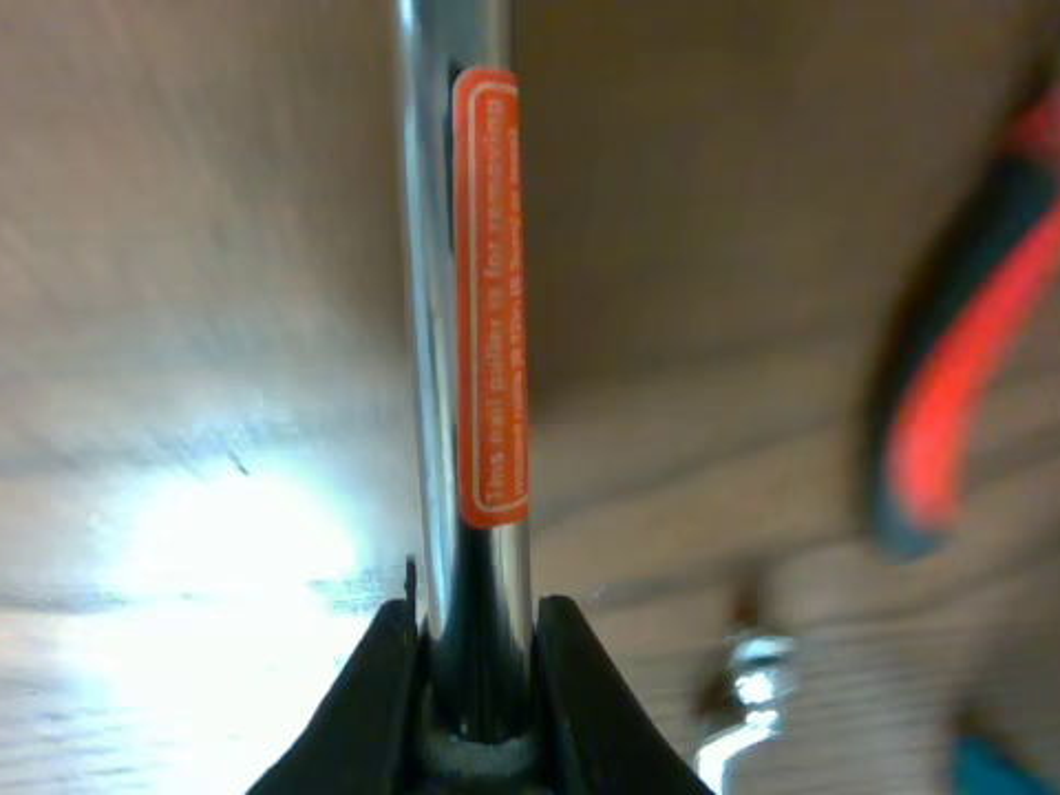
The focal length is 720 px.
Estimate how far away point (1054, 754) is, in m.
0.161
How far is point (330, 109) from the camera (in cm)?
11.7
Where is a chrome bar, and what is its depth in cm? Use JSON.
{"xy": [471, 698], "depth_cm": 6.5}
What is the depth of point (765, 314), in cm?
13.0
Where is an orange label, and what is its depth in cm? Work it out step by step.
Location: (486, 89)
Endpoints: (485, 69), (495, 524)
Size in the image = sqrt((495 - 485)^2 + (524 - 69)^2) = 455 px
True size ≈ 4.1 cm
Depth = focal length * true size / size in the image = 720 * 4.1 / 455 = 6.5 cm
